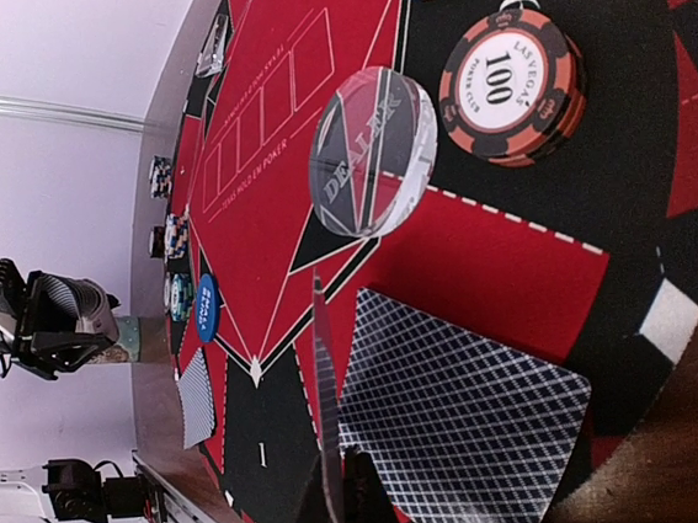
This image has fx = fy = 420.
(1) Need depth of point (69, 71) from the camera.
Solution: 667 mm.
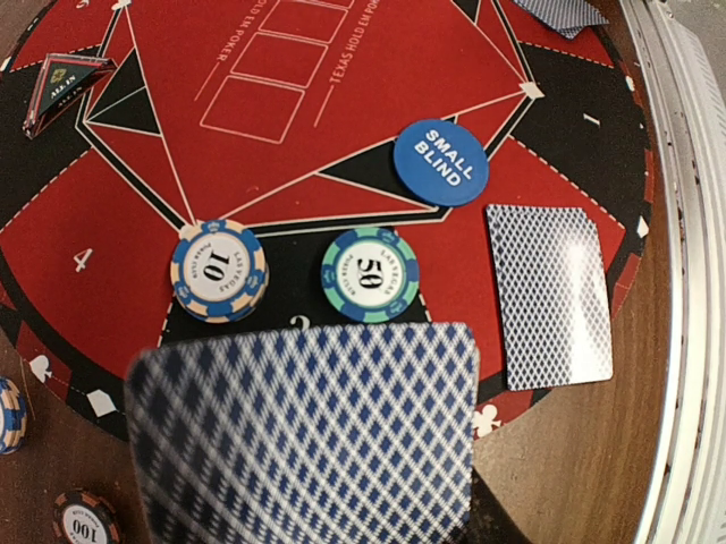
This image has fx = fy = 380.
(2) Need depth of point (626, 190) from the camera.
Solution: 195 mm.
